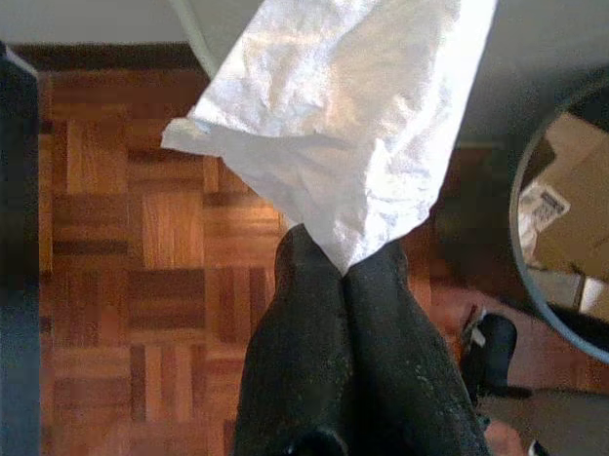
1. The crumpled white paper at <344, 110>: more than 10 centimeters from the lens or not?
no
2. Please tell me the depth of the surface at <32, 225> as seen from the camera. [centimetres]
65.7 centimeters
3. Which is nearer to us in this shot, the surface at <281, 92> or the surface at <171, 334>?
the surface at <281, 92>
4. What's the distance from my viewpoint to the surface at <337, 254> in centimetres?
7.0 centimeters
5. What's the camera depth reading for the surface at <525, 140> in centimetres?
39.6 centimeters
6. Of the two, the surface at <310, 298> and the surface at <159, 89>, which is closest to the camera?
the surface at <310, 298>
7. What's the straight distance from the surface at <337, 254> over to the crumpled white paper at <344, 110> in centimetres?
2.7 centimeters
